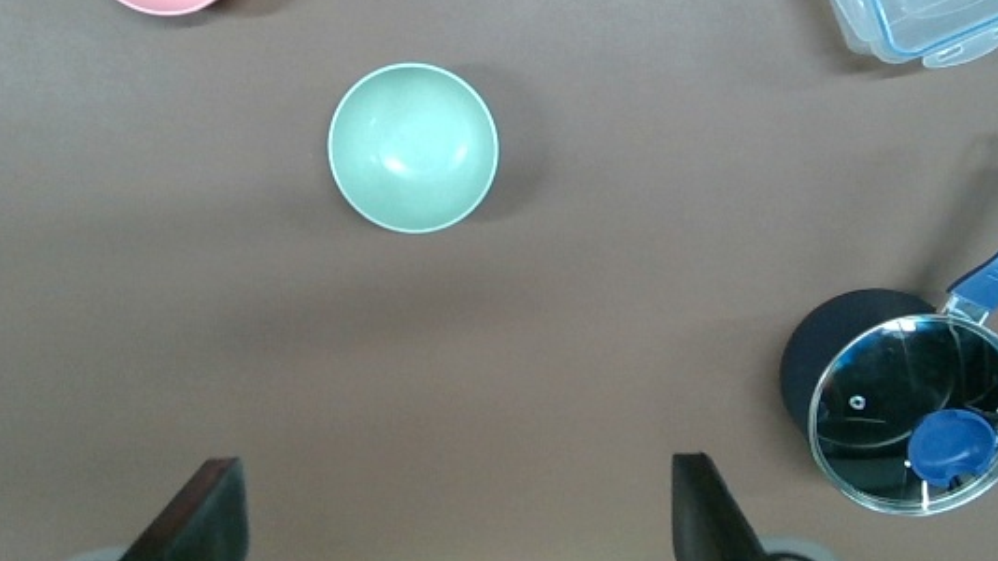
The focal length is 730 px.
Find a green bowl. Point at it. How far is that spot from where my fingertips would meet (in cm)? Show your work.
Where the fingertips would meet: pixel (461, 464), depth: about 16.4 cm
Green bowl: pixel (415, 150), depth: about 61.3 cm
Forward = object depth - fingertip depth = 61.3 - 16.4 = 44.9 cm
Right of the fingertips: about -6.8 cm
Down from the fingertips: about -10.3 cm
Total distance = sqrt(forward^2 + right^2 + down^2) = sqrt(44.9^2 + (-6.8)^2 + (-10.3)^2) = 46.6 cm
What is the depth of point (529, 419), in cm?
66.5
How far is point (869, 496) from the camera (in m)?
0.57
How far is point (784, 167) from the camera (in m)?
0.61
